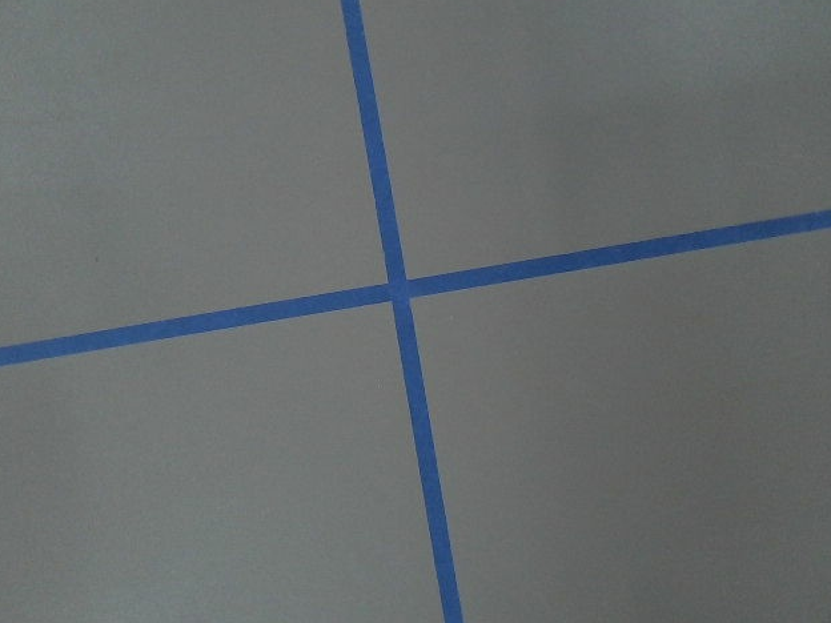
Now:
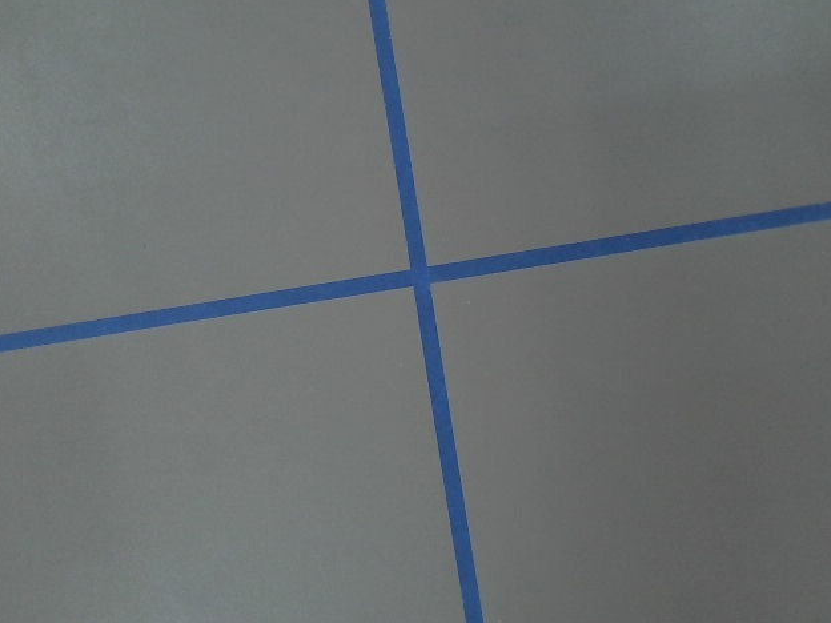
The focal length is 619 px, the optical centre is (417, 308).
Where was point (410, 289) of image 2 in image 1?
[389, 304]
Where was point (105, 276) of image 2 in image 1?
[53, 292]
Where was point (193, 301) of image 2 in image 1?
[152, 319]
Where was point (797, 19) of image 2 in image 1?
[791, 18]
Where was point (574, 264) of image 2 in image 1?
[562, 276]
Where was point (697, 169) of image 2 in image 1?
[689, 176]
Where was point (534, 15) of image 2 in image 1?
[519, 10]
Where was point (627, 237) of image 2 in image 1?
[618, 248]
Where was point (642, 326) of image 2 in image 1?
[633, 342]
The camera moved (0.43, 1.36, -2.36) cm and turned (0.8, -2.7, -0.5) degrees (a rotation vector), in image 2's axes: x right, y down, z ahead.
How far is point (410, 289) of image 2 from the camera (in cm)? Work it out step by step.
Match in image 1: (389, 304)
Lens distortion: small
Without the rotation = (389, 304) rotated by (-0.8, 2.7, 0.5) degrees = (418, 313)
Shift in y = 313 - 289 = 24 px
Pixels from centre = 313 - 308 = 5 px
Depth = (focal length * move down - pixels from centre * move ahead) / shift = (619 * 1.36 - 5 * (-2.36)) / 24 = (841.84 - (-11.8)) / 24 = 853.64 / 24 = 35.6 cm
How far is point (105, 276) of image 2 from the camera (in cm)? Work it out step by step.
Match in image 1: (53, 292)
Lens distortion: small
Without the rotation = (53, 292) rotated by (-0.8, 2.7, 0.5) degrees = (91, 298)
Shift in y = 298 - 276 = 22 px
Pixels from centre = 298 - 308 = -10 px
Depth = (focal length * move down - pixels from centre * move ahead) / shift = (619 * 1.36 - (-10) * (-2.36)) / 22 = (841.84 - 23.6) / 22 = 818.24 / 22 = 37.2 cm
